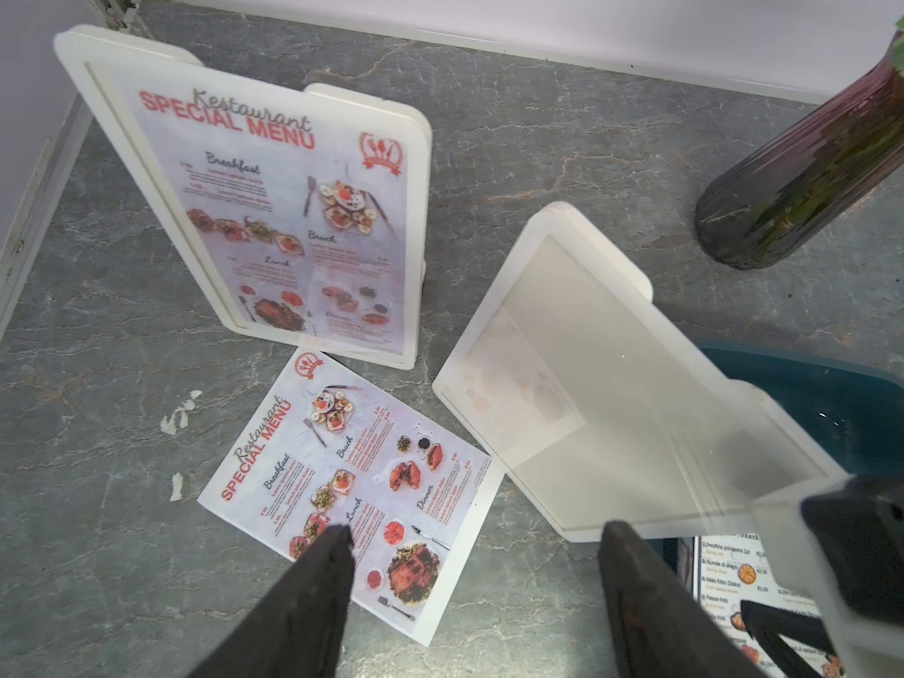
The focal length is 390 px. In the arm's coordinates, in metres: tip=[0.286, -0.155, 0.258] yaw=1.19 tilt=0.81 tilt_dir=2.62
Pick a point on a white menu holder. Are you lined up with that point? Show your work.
White menu holder: at (293, 207)
Spot straight below the gripper: (428, 492)
Offset right in the picture ~ -0.085 m
Offset up in the picture ~ 0.149 m
Picture right, in the arm's axes = (cos(yaw), sin(yaw)) = (cos(1.19), sin(1.19)) = (0.372, 0.928)
Picture up, in the arm's axes = (-sin(yaw), cos(yaw)) = (-0.928, 0.372)
Move = offset right * picture right + offset up * picture up = -0.085 * (0.372, 0.928) + 0.149 * (-0.928, 0.372) = (-0.170, -0.023) m
Goal = tip + move = (0.286, -0.155) + (-0.170, -0.023) = (0.116, -0.178) m
Length of the move = sqrt((-0.170)**2 + (-0.023)**2) = 0.172 m
Lined up (within 0.02 m)? 0.172 >= 0.02, so no
